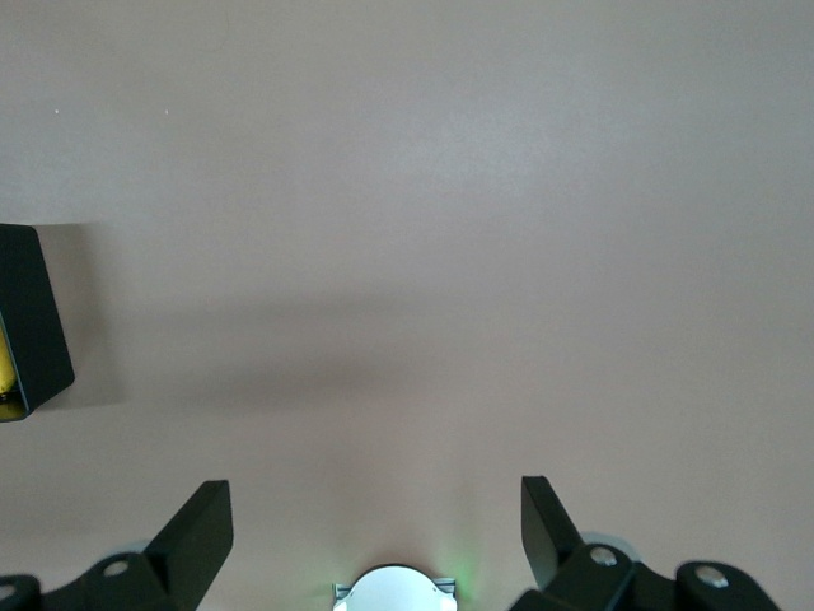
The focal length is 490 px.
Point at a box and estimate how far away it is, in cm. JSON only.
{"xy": [27, 318], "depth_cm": 60.6}
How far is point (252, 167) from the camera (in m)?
0.64
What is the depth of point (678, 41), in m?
0.61
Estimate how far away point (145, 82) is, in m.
0.62
